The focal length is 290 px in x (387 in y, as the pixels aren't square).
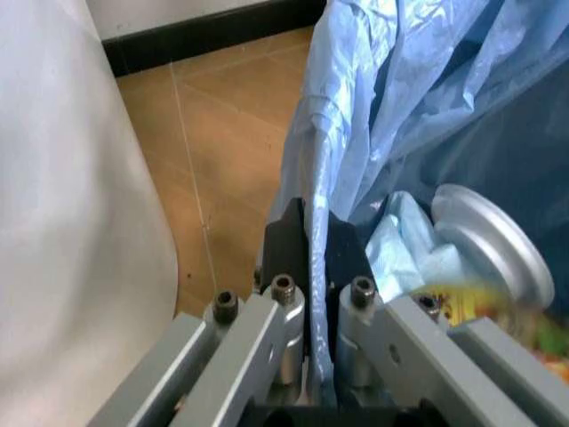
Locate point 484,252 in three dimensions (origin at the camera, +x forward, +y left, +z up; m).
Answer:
(0.199, -0.142, -0.020)

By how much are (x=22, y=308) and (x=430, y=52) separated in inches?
9.94

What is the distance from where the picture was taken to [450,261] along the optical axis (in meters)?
0.21

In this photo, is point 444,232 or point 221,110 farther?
point 221,110

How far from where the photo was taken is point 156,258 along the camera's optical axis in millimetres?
324

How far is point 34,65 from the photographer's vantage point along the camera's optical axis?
0.14m

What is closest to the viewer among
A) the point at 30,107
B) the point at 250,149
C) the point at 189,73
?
the point at 30,107

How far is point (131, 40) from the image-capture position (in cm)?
54.9

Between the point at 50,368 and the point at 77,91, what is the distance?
5.87 inches

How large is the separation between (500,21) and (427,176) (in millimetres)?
95

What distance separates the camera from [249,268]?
17.02 inches

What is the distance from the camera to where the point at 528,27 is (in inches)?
6.16

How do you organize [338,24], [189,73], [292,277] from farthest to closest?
[189,73] → [338,24] → [292,277]

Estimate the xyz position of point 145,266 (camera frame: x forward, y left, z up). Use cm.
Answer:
(29.1, 13.9, -4.0)

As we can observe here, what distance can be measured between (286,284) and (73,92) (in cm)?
16.3

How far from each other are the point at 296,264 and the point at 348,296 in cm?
2.0

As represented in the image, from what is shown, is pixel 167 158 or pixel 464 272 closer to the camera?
pixel 464 272

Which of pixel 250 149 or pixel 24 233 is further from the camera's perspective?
pixel 250 149

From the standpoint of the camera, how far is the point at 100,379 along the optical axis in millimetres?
263

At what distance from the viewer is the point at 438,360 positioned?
2.43 inches

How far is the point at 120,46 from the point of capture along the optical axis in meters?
0.55

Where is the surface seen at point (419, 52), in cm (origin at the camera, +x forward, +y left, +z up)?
(14.8, -7.1, 6.3)

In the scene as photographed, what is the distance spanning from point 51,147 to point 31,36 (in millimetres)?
41
